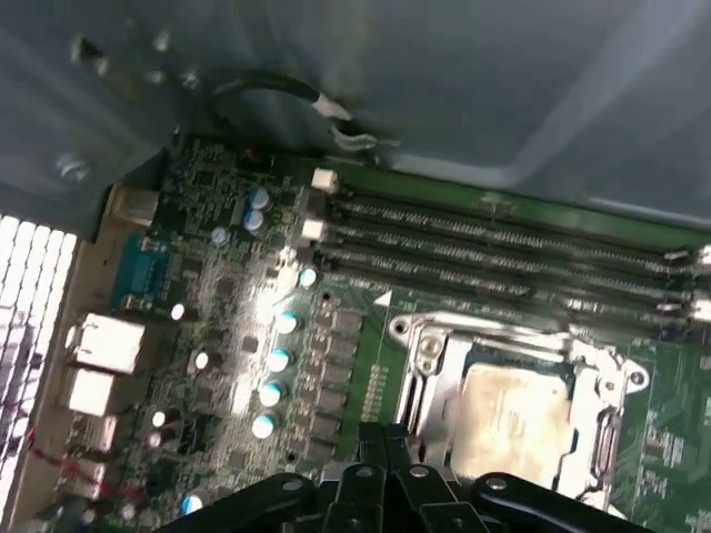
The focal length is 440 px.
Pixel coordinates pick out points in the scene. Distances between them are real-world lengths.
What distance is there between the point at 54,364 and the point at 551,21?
0.177 metres

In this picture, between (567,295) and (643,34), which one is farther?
(567,295)

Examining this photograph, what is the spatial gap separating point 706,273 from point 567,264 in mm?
46

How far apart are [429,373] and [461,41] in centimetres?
11.7

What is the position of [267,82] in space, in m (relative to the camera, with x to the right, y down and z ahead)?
(-0.025, -0.056, 0.129)

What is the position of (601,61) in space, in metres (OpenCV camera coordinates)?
(0.055, -0.046, 0.096)

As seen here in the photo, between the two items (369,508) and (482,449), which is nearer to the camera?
(369,508)

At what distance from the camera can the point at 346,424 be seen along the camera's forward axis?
175 mm

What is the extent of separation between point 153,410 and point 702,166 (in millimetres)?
210

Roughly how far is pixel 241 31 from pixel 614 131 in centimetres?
10.4

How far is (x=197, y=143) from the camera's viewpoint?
0.191m

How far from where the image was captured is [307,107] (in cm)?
14.6

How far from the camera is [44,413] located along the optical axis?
0.150 meters

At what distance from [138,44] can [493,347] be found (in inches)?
6.09

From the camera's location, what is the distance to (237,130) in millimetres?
168

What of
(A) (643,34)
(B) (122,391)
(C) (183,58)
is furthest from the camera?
(B) (122,391)

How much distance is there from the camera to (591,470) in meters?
0.163

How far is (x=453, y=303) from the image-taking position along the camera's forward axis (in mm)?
177

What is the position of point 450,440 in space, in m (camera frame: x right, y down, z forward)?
(0.037, 0.064, 0.167)

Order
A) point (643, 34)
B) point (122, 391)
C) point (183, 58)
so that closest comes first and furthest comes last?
point (643, 34) < point (183, 58) < point (122, 391)

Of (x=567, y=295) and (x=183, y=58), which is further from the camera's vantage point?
(x=567, y=295)

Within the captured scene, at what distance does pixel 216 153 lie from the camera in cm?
19.0

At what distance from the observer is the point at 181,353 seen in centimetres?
18.2
